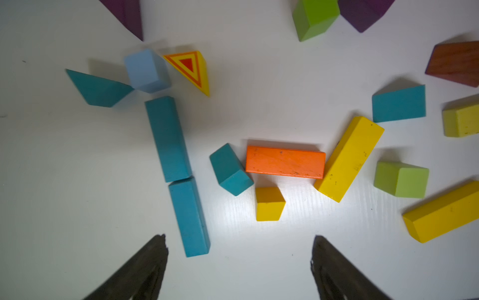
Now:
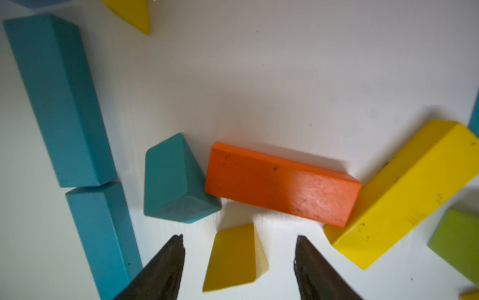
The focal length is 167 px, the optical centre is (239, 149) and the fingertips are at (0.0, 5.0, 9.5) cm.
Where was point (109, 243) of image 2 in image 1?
[192, 211]
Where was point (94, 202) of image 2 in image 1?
[185, 187]
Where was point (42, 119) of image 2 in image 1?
[159, 146]
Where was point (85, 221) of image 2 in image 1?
[179, 200]
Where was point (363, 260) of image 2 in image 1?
[337, 197]
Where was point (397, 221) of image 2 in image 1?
[348, 170]
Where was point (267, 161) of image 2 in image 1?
[276, 149]
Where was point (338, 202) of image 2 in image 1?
[316, 165]
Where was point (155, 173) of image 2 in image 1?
[218, 164]
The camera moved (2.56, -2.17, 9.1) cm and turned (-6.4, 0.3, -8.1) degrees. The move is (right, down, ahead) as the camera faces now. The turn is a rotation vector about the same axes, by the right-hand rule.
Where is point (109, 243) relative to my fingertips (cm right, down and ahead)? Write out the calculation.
In image 1: (192, 211)
Lens distortion: small
Without the rotation = (192, 211) rotated by (6.4, -0.3, 8.1) degrees = (186, 184)
Parallax in x = 186 - 109 = 77 px
Pixels from centre = 186 - 239 = -53 px
Depth = (focal length · move right - pixels from centre · move ahead) / parallax = (167 · 2.56 - (-53) · 9.1) / 77 = (427.52 - (-482.3)) / 77 = 909.82 / 77 = 11.8 cm
Right of the camera ≈ -9.1 cm
Down from the camera ≈ 6.2 cm
Offset = (right, down, depth) - fingertips = (-9.1, 6.2, 11.8) - (0.0, 5.0, 9.5) = (-9.1, 1.2, 2.3) cm
If I closed now, would that point be between the fingertips? no
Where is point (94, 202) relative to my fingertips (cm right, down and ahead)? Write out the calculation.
In image 1: (185, 187)
Lens distortion: small
Without the rotation = (185, 187) rotated by (6.4, -0.3, 8.1) degrees = (181, 160)
Parallax in x = 181 - 94 = 87 px
Pixels from centre = 181 - 239 = -58 px
Depth = (focal length · move right - pixels from centre · move ahead) / parallax = (167 · 2.56 - (-58) · 9.1) / 87 = (427.52 - (-527.8)) / 87 = 955.32 / 87 = 11.0 cm
Right of the camera ≈ -9.5 cm
Down from the camera ≈ 3.3 cm
Offset = (right, down, depth) - fingertips = (-9.5, 3.3, 11.0) - (0.0, 5.0, 9.5) = (-9.5, -1.7, 1.5) cm
If I closed now, would that point be between the fingertips? no
